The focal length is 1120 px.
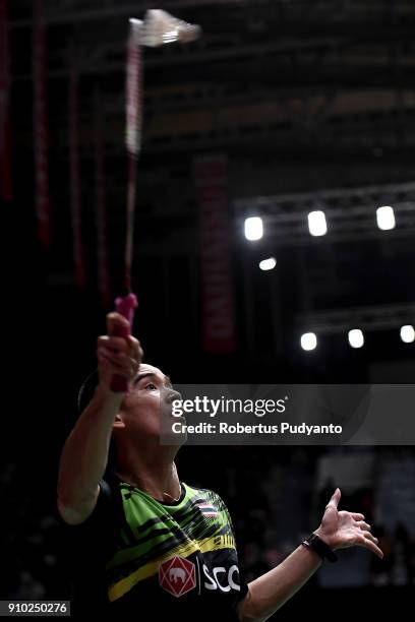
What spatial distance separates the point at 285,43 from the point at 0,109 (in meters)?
5.79

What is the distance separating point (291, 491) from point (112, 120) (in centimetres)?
664

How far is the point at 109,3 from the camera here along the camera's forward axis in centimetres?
1377

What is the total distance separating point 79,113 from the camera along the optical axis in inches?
644

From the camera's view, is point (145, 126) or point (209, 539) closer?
point (209, 539)

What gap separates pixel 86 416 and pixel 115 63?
13345 mm

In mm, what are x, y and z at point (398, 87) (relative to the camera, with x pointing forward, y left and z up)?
(15742, -2669, 3125)

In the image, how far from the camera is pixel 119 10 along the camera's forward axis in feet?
43.9

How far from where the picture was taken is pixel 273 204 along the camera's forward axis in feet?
48.3

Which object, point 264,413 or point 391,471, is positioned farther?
point 391,471

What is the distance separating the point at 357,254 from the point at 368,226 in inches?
227

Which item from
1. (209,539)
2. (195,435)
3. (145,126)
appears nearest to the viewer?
(209,539)

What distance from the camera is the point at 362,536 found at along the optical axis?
9.69 ft

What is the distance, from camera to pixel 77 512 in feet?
8.02

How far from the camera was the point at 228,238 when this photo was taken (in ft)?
52.3

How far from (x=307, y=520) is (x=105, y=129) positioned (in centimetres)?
685

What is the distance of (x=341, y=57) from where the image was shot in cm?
1692

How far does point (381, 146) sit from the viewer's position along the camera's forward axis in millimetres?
17234

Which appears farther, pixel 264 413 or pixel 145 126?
pixel 145 126

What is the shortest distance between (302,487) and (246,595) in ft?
52.0

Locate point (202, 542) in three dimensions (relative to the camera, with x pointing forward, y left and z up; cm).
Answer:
(291, 1, -60)

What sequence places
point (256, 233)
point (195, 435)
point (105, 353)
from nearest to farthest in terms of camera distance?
1. point (105, 353)
2. point (195, 435)
3. point (256, 233)

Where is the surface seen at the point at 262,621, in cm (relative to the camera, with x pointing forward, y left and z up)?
(297, -15, -82)
